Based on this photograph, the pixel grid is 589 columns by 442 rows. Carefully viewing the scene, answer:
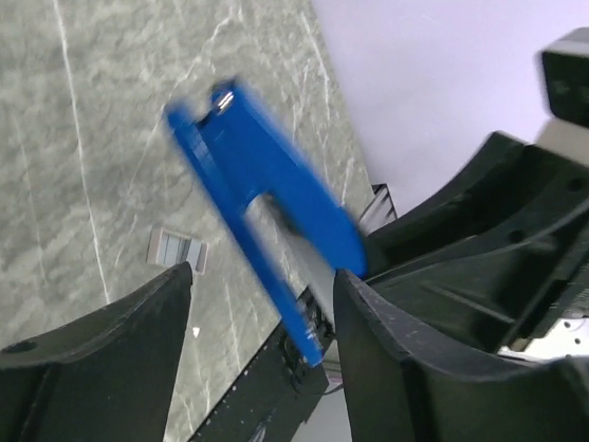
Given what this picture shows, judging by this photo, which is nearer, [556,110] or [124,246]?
[556,110]

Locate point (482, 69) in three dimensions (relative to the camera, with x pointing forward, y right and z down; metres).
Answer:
(0.590, 0.264, -0.213)

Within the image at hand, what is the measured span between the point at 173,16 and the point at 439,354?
40.8cm

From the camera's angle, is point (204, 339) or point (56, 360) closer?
point (56, 360)

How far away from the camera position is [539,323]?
0.672 ft

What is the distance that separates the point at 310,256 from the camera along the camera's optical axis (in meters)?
0.197

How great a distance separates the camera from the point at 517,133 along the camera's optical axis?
2.007 feet

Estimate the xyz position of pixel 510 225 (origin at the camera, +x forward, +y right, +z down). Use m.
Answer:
(0.192, 0.099, 0.002)

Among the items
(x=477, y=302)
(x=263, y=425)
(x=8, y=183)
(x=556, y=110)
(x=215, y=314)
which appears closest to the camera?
(x=477, y=302)

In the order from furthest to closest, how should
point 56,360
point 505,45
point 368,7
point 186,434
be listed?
point 368,7, point 505,45, point 186,434, point 56,360

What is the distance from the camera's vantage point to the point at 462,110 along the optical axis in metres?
0.629

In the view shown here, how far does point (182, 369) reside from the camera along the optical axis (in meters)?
0.361

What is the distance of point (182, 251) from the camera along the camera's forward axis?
1.201 ft

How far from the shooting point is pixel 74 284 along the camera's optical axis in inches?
11.46

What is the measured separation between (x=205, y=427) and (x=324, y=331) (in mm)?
196

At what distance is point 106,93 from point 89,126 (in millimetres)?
33

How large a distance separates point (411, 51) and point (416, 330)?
0.614m

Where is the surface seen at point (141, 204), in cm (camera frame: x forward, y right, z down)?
(34.2, -12.9, -1.4)

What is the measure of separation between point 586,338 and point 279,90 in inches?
17.77

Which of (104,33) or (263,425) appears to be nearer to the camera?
(104,33)

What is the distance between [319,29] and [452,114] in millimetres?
237

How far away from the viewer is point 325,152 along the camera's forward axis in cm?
59.3

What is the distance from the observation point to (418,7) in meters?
0.587
